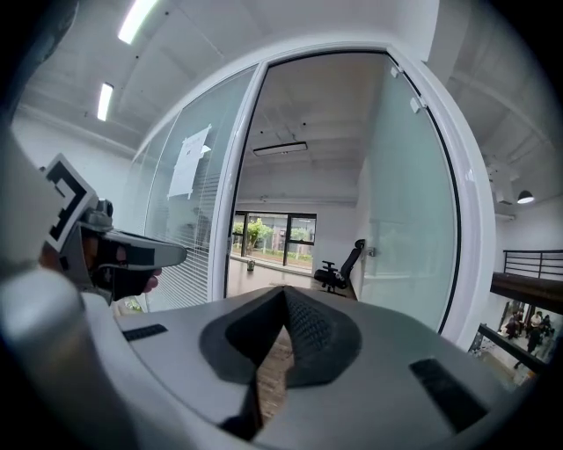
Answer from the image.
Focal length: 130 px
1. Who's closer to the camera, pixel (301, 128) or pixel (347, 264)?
pixel (347, 264)
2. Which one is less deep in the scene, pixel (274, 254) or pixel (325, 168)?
pixel (325, 168)
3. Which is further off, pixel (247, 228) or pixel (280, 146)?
pixel (247, 228)
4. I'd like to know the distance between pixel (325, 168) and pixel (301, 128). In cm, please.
about 135 centimetres
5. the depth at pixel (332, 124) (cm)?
about 225 centimetres
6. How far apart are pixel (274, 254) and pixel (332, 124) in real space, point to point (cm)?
about 385 centimetres
